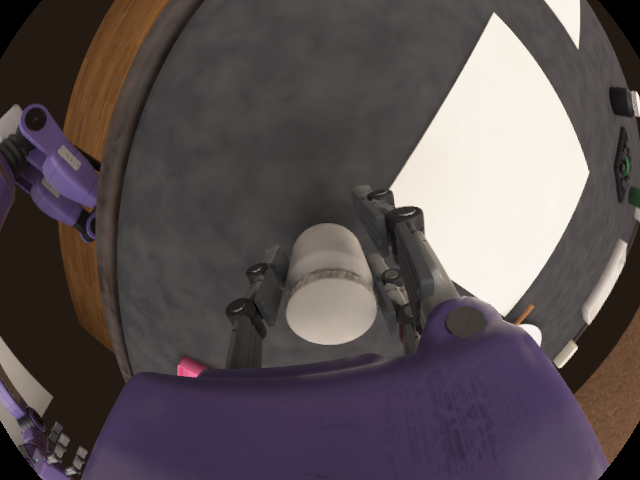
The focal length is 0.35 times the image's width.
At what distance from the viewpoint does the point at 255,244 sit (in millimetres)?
229

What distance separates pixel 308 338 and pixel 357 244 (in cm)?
7.7

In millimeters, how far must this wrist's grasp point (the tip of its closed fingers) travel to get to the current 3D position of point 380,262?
42

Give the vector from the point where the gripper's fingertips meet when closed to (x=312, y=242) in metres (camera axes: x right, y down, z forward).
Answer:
(-0.007, -0.010, 0.005)

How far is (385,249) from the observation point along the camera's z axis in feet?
0.305

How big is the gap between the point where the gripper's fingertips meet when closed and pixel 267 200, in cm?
9.8

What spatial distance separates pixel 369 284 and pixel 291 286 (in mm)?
49

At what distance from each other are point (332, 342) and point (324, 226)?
87 millimetres

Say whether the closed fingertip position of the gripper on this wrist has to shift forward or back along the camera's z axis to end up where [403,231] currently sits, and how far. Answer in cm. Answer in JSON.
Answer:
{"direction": "back", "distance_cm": 7.7}

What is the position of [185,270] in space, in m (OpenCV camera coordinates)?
(-0.170, 0.039, 0.243)

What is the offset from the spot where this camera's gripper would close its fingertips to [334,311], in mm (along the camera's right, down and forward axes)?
(6, 28, -25)

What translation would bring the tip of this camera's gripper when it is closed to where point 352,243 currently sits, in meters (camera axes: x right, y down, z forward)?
(0.021, -0.010, 0.010)

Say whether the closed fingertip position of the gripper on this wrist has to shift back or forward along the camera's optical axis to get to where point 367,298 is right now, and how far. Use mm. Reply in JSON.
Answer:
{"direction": "back", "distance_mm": 29}

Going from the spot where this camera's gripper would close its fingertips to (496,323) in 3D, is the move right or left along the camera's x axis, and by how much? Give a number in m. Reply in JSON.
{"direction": "right", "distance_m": 0.028}

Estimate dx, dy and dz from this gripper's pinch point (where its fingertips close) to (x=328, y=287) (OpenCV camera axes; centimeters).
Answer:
(0.2, 1.3, -3.2)

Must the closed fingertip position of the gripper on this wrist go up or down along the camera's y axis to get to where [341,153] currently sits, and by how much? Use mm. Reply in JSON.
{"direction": "up", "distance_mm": 92}

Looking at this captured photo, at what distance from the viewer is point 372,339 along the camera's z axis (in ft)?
0.956

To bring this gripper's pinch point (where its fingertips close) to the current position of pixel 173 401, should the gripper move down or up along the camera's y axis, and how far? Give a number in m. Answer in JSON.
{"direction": "down", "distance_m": 0.017}

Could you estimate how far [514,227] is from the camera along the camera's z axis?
8.61 inches

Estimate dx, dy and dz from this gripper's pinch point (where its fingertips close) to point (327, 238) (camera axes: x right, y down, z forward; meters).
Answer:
(0.003, -0.013, 0.005)
